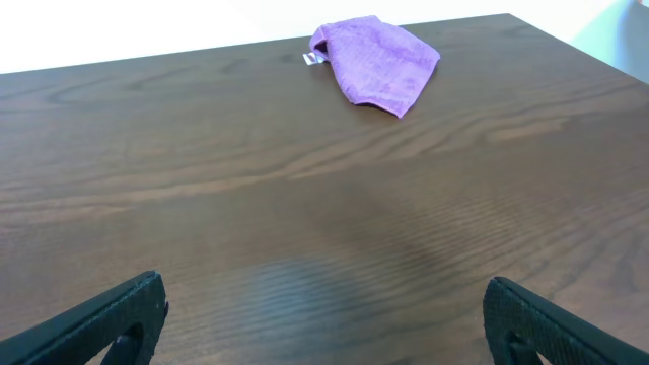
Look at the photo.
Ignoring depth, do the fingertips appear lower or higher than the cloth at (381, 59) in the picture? lower
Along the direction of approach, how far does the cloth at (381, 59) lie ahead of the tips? 43.7 cm
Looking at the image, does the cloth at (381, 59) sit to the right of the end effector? yes
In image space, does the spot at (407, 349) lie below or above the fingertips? below
